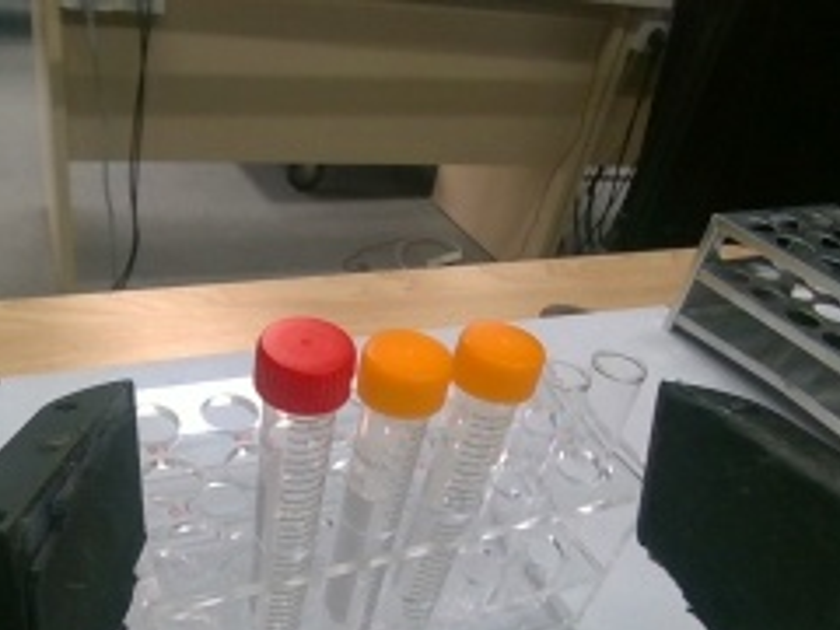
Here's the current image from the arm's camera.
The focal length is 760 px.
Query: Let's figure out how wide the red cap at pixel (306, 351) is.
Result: 20 mm
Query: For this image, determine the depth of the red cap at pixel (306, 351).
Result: 156 mm
